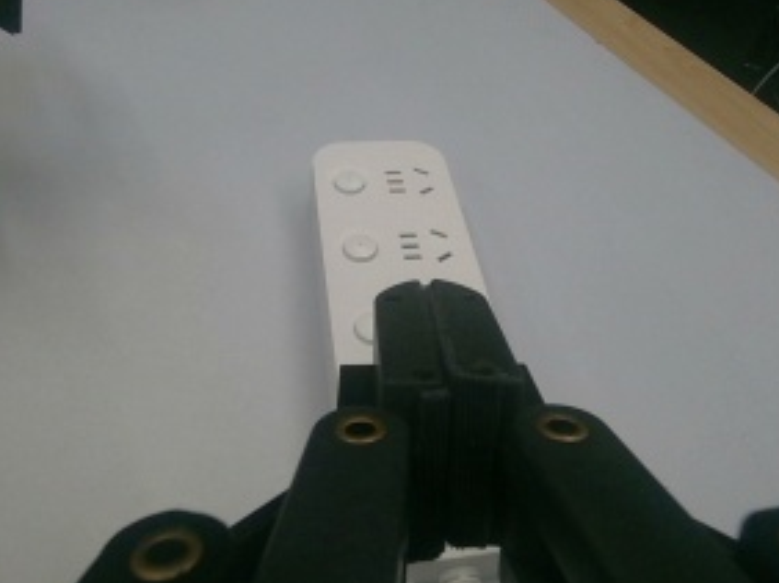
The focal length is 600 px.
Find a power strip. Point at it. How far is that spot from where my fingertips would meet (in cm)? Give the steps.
Where the fingertips would meet: pixel (408, 338), depth ≈ 11.2 cm
Power strip: pixel (396, 239), depth ≈ 26.4 cm
Ahead = object depth - fingertip depth = 26.4 - 11.2 = 15.2 cm
Right of the fingertips ≈ 0.7 cm
Down from the fingertips ≈ -3.3 cm
Straight-line distance = sqrt(ahead^2 + right^2 + down^2) = sqrt(15.2^2 + 0.7^2 + (-3.3)^2) = 15.6 cm
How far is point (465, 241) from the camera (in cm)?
26.5
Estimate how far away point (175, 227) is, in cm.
30.3
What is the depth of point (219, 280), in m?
0.284
